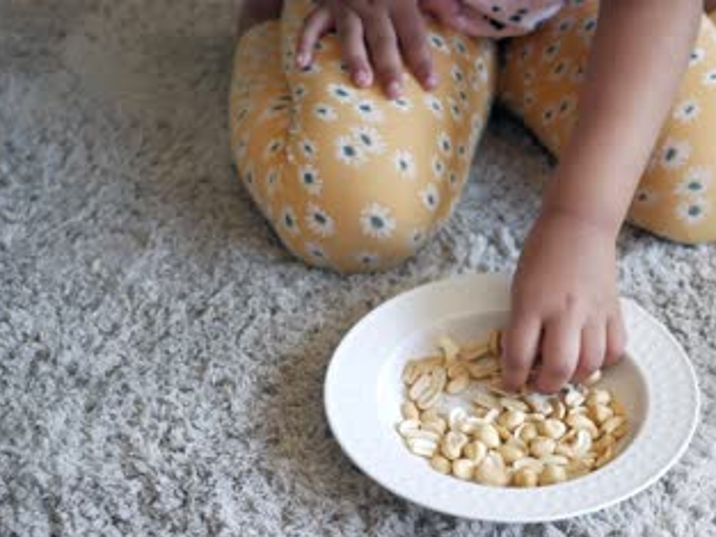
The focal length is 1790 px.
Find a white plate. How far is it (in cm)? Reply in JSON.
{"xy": [467, 321], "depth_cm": 105.0}
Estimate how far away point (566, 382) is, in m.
0.990
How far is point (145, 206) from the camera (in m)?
1.178
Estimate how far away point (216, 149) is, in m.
1.230
